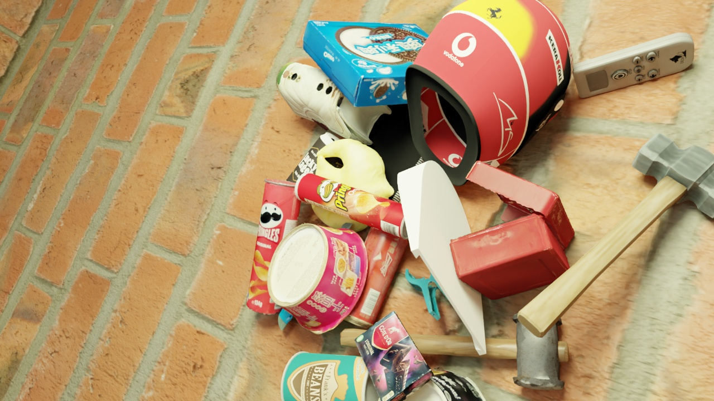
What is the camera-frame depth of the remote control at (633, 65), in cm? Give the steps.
Edges: (575, 81), (693, 48)
True span across the line of sight ≈ 17.6 cm
Span in the image = √((693 − 575)² + (81 − 48)²) = 123 px
Focal length ≈ 510 px
Depth = focal length × true span ÷ span in the image = 510 × 17.6 ÷ 123 = 73.0 cm
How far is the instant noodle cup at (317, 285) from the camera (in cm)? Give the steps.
Edges: (316, 224), (316, 334)
True span across the line of sight ≈ 17.6 cm
Span in the image = 334 − 224 = 110 px
Depth = focal length × true span ÷ span in the image = 510 × 17.6 ÷ 110 = 81.6 cm
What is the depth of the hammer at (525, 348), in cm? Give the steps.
Edges: (340, 335), (563, 381)
True span across the line of sight ≈ 32.3 cm
Span in the image = √((563 − 340)² + (381 − 335)²) = 228 px
Depth = focal length × true span ÷ span in the image = 510 × 32.3 ÷ 228 = 72.2 cm
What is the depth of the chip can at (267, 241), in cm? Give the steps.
Edges: (284, 180), (262, 313)
True span across the line of sight ≈ 24.1 cm
Span in the image = √((284 − 262)² + (313 − 180)²) = 135 px
Depth = focal length × true span ÷ span in the image = 510 × 24.1 ÷ 135 = 91.0 cm
